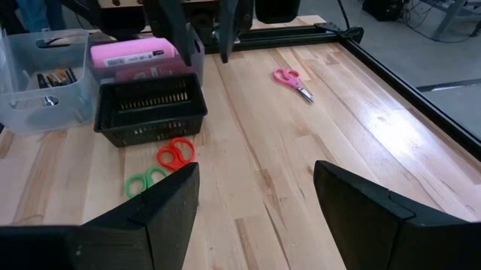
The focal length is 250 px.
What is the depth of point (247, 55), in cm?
58.5
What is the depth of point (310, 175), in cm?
35.2
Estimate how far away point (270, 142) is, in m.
0.393
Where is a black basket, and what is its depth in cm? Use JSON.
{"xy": [151, 109], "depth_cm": 43.4}
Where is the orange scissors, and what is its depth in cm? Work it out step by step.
Position in the image: (166, 149)
Edges: (159, 163), (192, 144)
Size in pixels = sqrt((192 - 159)^2 + (163 - 144)^2) = 38 px
Actual size: about 5.5 cm
Depth = focal length * actual size / size in pixels = 250 * 5.5 / 38 = 36.2 cm
